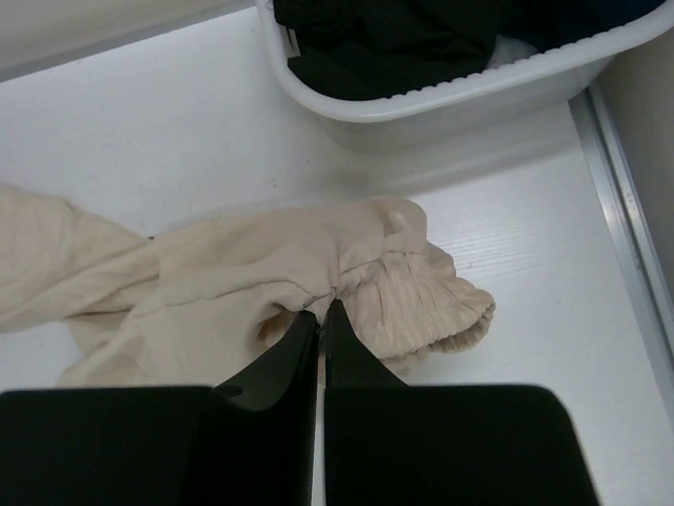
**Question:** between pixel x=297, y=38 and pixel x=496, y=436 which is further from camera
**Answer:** pixel x=297, y=38

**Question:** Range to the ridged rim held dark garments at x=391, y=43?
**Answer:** about 35.9 cm

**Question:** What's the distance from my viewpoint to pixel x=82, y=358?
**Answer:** about 46.5 cm

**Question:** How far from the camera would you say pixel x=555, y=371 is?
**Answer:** about 39.6 cm

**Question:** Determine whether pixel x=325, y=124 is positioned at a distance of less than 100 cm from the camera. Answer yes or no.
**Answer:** yes

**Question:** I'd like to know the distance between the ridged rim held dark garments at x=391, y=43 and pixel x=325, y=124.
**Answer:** about 10.7 cm

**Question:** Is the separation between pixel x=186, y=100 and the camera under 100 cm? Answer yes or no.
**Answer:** yes

